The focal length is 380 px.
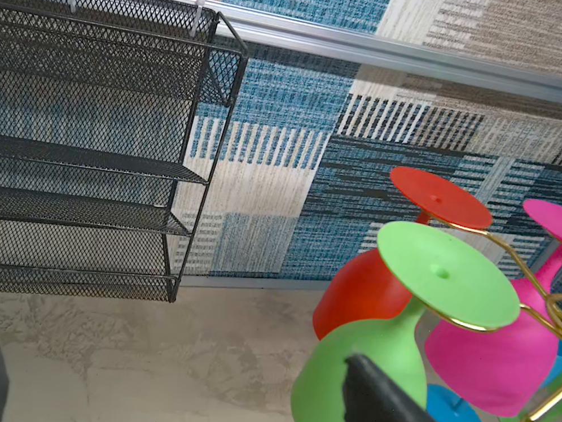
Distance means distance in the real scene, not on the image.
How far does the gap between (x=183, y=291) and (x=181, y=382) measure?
13.9 cm

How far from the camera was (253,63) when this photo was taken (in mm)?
486

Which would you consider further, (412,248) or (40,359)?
(40,359)

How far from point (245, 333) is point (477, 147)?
477 mm

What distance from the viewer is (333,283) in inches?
16.38

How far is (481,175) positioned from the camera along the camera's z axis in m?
0.772

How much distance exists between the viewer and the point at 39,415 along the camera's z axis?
375 mm

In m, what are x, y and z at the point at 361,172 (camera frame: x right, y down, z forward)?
(0.120, -0.062, 0.668)

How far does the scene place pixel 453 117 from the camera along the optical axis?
0.669 meters

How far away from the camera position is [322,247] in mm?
731

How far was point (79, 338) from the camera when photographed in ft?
1.496

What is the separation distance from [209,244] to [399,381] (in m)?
0.390

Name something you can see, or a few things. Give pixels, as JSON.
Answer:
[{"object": "black mesh shelf", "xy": [29, 150]}]

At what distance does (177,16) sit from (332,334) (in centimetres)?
31.3

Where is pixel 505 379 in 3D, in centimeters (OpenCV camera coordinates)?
(18.1, 13.1, 41.6)

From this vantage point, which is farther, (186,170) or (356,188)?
(356,188)

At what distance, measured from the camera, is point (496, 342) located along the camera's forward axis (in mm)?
409

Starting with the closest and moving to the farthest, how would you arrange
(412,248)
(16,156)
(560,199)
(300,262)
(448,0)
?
(412,248) < (16,156) < (448,0) < (300,262) < (560,199)
